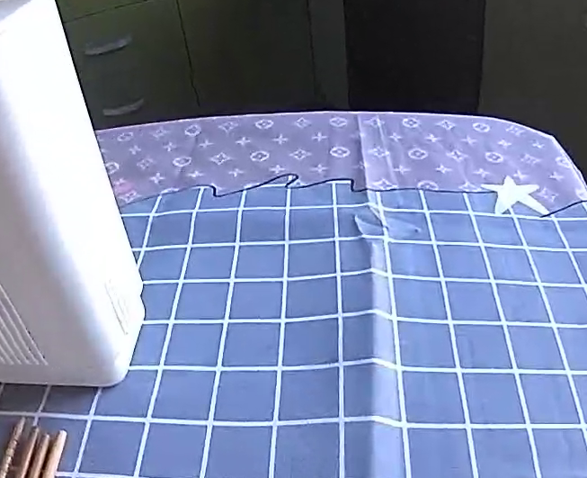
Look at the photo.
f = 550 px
* **camera range to the spot at (453, 438):** 199 mm
* **lens-to-spot at (228, 160) distance:** 368 mm
* **deeper object, the spot at (438, 256) vs the spot at (31, 365):** The spot at (438, 256)
